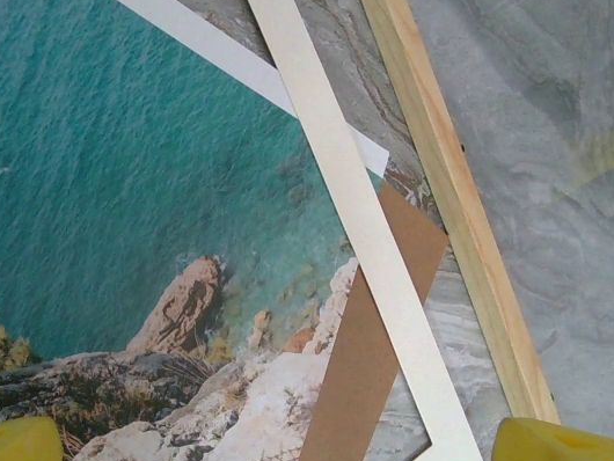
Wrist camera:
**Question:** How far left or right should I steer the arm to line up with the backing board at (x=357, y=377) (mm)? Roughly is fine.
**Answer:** Roughly 35 mm to the right.

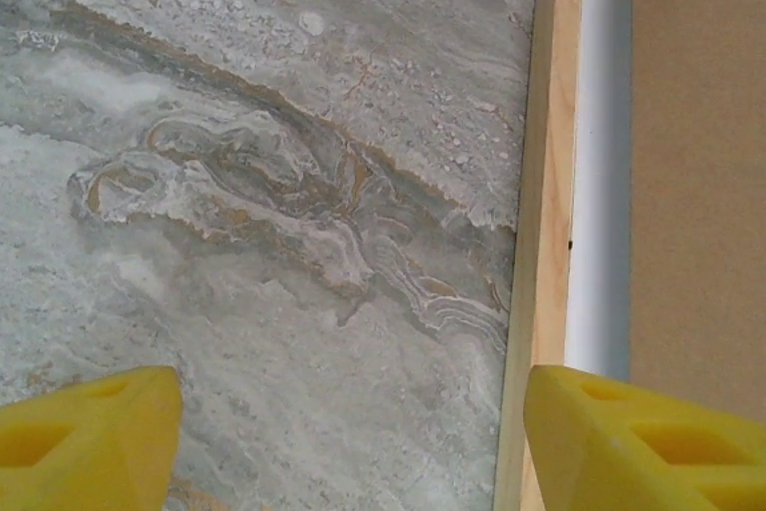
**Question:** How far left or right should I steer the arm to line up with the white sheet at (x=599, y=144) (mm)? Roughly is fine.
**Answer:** Roughly 118 mm to the right.

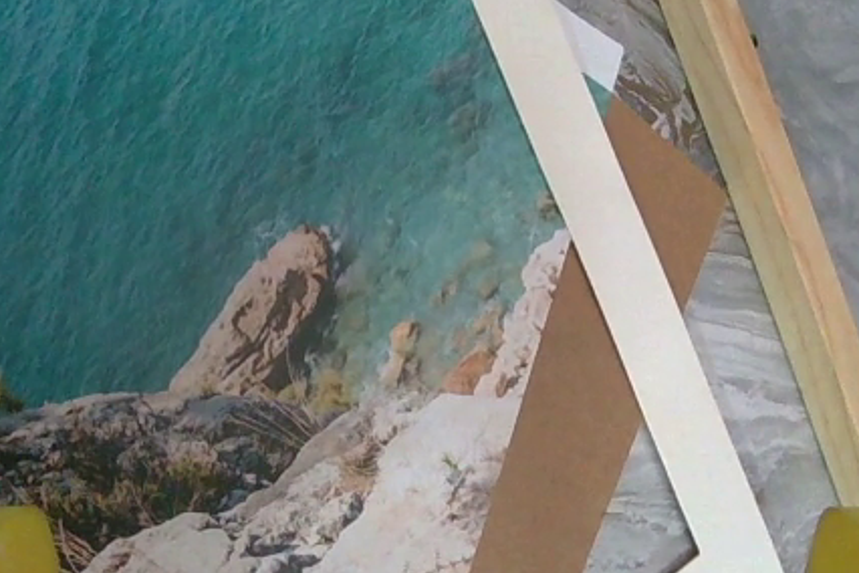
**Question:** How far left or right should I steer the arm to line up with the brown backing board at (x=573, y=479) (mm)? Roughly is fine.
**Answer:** Roughly 36 mm to the right.

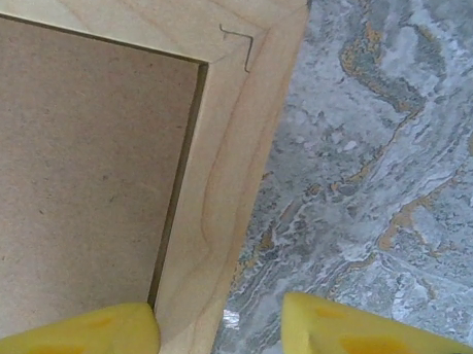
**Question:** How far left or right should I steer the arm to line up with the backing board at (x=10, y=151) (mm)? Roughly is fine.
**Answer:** Roughly 44 mm to the left.

